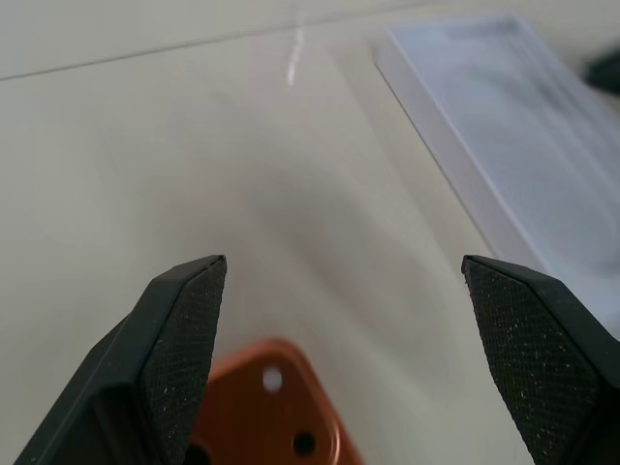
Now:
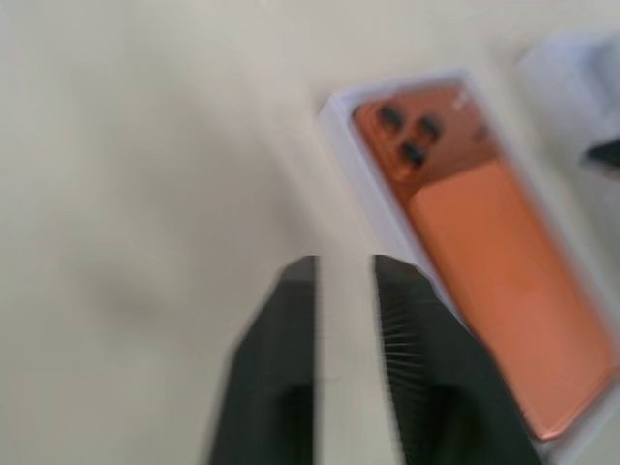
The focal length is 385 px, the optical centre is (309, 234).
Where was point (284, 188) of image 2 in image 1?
[405, 256]
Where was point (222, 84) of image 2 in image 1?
[325, 161]
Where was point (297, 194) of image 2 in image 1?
[420, 260]
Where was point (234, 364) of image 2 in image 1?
on the gripper
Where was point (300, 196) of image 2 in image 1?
[423, 261]
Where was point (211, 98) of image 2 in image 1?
[318, 177]
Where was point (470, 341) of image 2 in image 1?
on the gripper
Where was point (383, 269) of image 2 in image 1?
on the gripper
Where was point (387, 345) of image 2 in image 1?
on the gripper
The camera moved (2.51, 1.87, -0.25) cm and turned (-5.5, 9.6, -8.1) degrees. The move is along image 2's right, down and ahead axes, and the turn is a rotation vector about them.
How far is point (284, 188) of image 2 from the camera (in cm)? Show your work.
Match in image 1: (405, 256)
Lens distortion: small
With the camera's turn undone = (405, 256) rotated by (5.5, -9.6, 8.1) degrees = (337, 227)
Shift in x = 337 − 284 = 53 px
Pixels from centre = 337 − 309 = 28 px
Depth = (focal length × move right − pixels from centre × move ahead) / shift = (385 × 2.51 − 28 × (-0.25)) / 53 = (966.35 − (-7)) / 53 = 973.35 / 53 = 18.4 cm
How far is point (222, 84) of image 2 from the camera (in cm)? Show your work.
Match in image 1: (325, 161)
Lens distortion: small
With the camera's turn undone = (325, 161) rotated by (5.5, -9.6, 8.1) degrees = (273, 120)
Shift in x = 273 − 222 = 51 px
Pixels from centre = 273 − 309 = -36 px
Depth = (focal length × move right − pixels from centre × move ahead) / shift = (385 × 2.51 − (-36) × (-0.25)) / 51 = (966.35 − 9) / 51 = 957.35 / 51 = 18.8 cm
